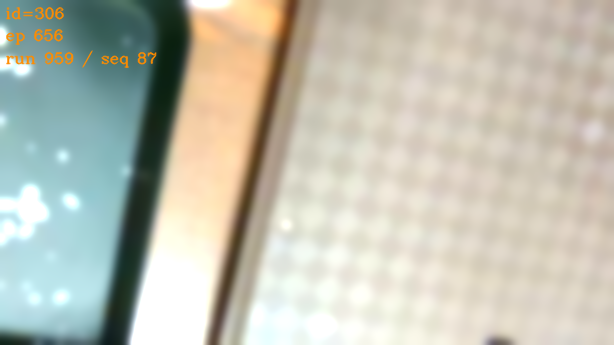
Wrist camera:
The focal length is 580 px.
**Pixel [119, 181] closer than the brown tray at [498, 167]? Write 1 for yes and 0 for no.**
1

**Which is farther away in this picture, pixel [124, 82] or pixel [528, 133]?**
pixel [528, 133]

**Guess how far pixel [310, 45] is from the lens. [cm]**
27 cm

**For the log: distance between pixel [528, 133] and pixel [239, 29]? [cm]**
16 cm

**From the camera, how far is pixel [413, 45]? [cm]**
29 cm

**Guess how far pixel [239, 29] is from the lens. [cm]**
26 cm

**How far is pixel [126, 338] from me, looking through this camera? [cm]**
25 cm

